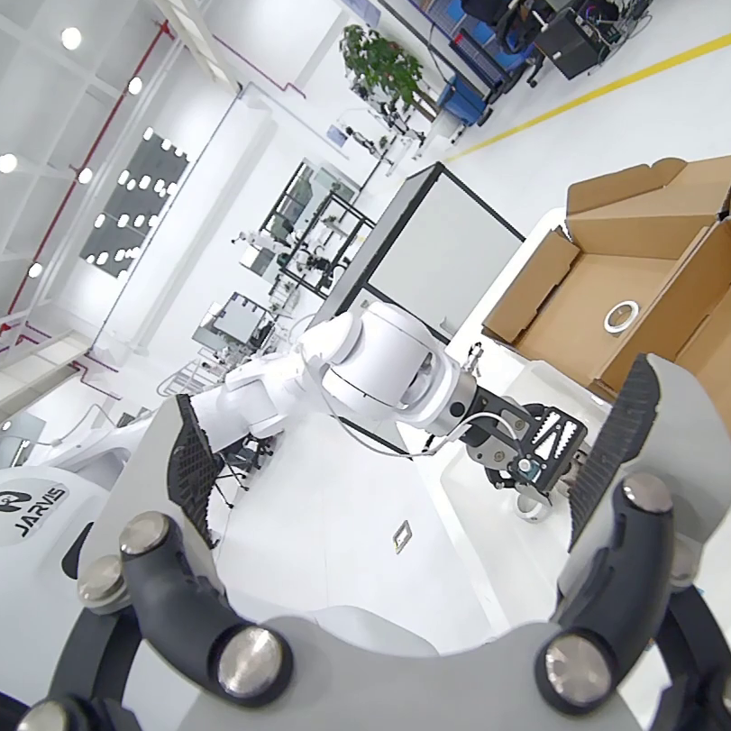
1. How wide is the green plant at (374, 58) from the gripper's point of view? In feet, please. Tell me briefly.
1.8 feet, roughly.
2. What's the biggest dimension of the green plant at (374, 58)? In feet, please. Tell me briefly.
Best guess, 3.3 feet.
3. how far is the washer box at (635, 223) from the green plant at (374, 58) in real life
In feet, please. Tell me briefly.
18.3 feet
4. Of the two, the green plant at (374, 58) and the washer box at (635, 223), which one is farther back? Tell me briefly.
I think the green plant.
